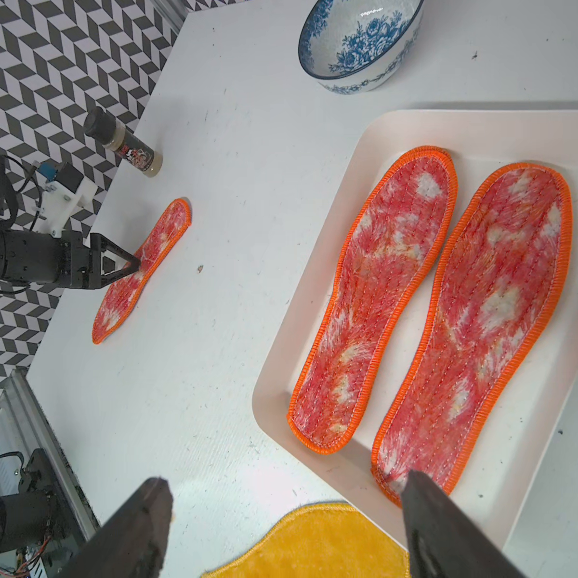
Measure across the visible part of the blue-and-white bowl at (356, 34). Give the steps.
Real size ≈ 10.9 cm
Edge pixels: (298, 47), (411, 47)
Apparent size = 411 − 298 = 113 px
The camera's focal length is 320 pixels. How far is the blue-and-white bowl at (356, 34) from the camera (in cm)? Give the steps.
Depth = focal length × real size ÷ apparent size = 320 × 10.9 ÷ 113 = 30.9 cm
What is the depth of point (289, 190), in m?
0.361
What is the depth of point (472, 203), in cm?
24.3
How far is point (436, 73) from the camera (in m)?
0.301
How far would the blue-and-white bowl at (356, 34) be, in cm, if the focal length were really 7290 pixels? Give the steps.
Depth = focal length × real size ÷ apparent size = 7290 × 10.9 ÷ 113 = 703.2 cm
